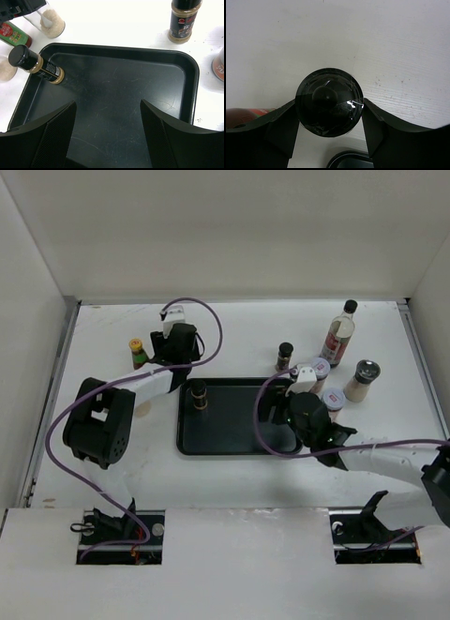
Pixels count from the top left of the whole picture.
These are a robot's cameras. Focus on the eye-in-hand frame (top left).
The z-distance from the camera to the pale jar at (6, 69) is 353 mm.
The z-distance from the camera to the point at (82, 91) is 289 mm.
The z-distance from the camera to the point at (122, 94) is 260 mm.
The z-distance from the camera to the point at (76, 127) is 268 mm.
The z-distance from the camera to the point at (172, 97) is 231 mm.
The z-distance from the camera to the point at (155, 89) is 244 mm.
